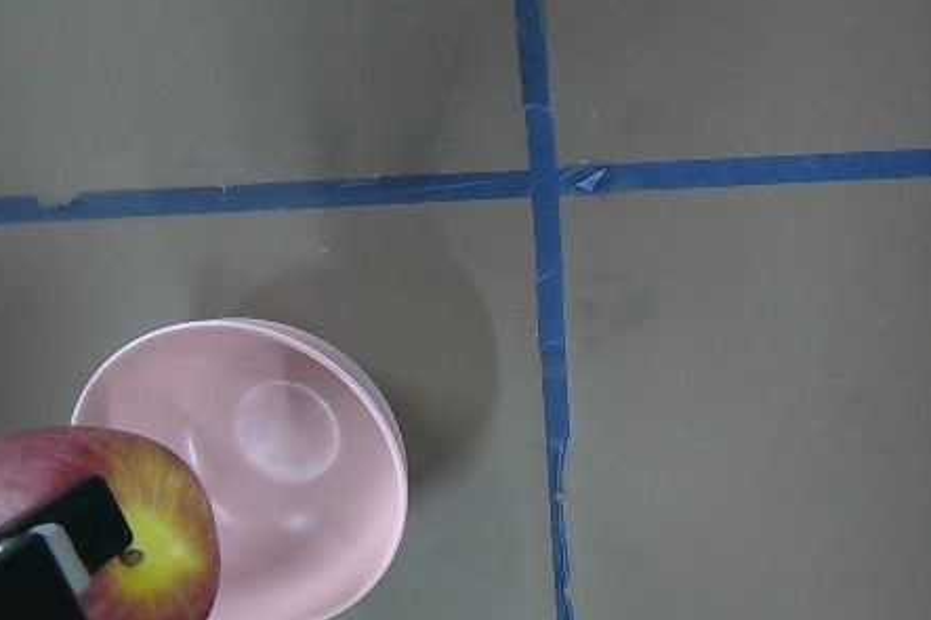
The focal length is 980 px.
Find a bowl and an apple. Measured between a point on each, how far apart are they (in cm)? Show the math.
Bowl: at (286, 431), depth: about 39.4 cm
Apple: at (146, 602), depth: about 27.2 cm
Difference across the image: about 5.1 cm
Depth difference = 39.4 - 27.2 = 12.2 cm
Distance = sqrt(difference across the image^2 + depth difference^2) = sqrt(5.1^2 + 12.2^2) = 13.2 cm
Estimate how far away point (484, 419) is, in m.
0.391
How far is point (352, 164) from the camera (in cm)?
35.4
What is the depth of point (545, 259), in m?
0.366
